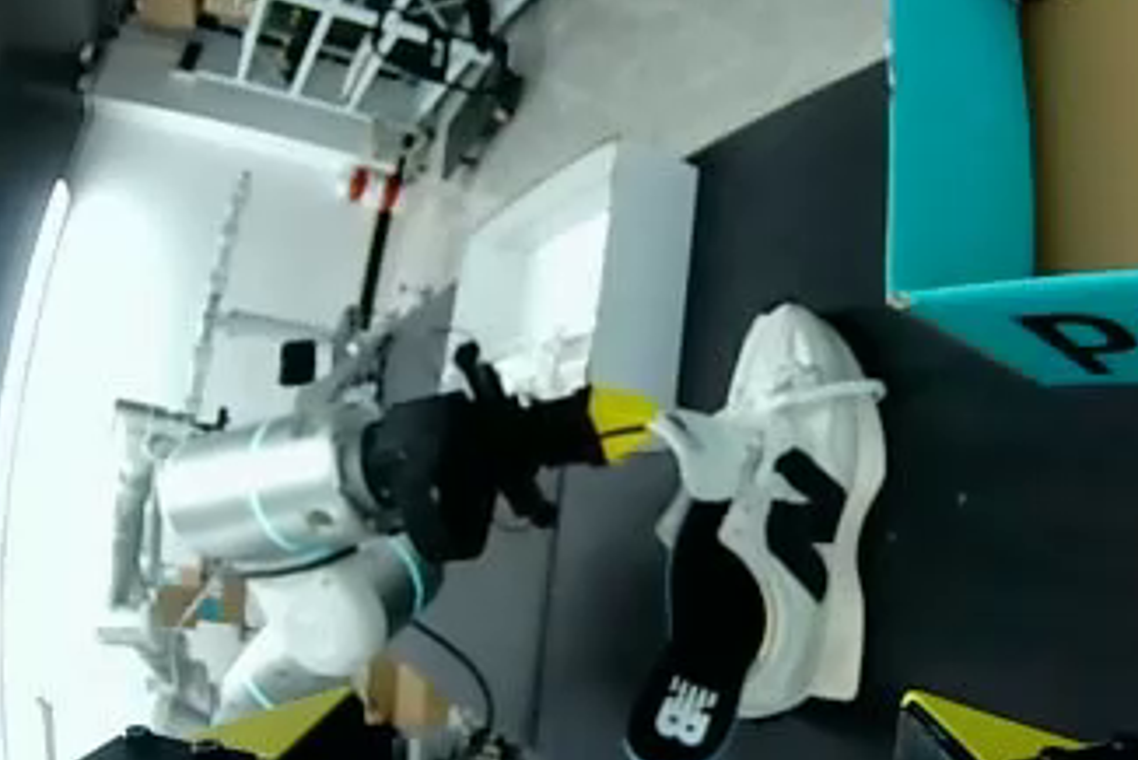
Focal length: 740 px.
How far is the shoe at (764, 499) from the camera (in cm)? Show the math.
Physical span ≈ 27.3 cm
Endpoints: (749, 715), (778, 310)
Span in pixels = sqrt((778 - 749)^2 + (715 - 310)^2) = 406 px
Depth = focal length * physical span / span in pixels = 740 * 27.3 / 406 = 49.8 cm
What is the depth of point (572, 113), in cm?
290.5
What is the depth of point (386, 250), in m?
5.062
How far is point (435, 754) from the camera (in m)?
2.462
